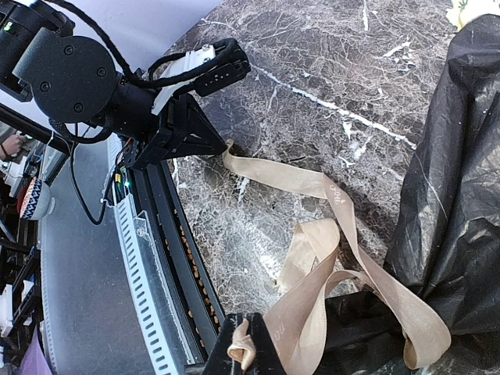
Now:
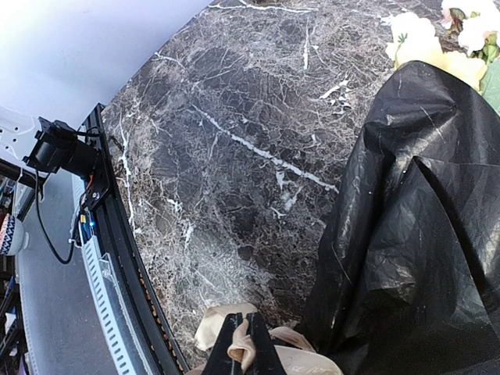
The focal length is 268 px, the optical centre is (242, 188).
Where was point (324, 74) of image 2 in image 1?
[386, 36]
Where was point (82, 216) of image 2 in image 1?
[117, 175]
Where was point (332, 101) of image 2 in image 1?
[396, 59]
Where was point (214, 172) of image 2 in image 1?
[274, 123]
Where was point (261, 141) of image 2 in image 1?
[325, 93]
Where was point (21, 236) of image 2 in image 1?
[47, 200]
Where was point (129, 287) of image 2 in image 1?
[167, 247]
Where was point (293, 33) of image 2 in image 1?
[350, 0]
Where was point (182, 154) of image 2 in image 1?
[236, 107]
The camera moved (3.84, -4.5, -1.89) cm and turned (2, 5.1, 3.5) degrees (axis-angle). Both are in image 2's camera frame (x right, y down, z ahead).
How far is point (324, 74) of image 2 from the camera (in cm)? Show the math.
Match in image 1: (386, 36)
Lens distortion: too large to triangulate
Depth ≈ 29.0 cm
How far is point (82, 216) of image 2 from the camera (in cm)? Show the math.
Match in image 1: (117, 175)
Lens distortion: too large to triangulate
Depth ≈ 43.4 cm
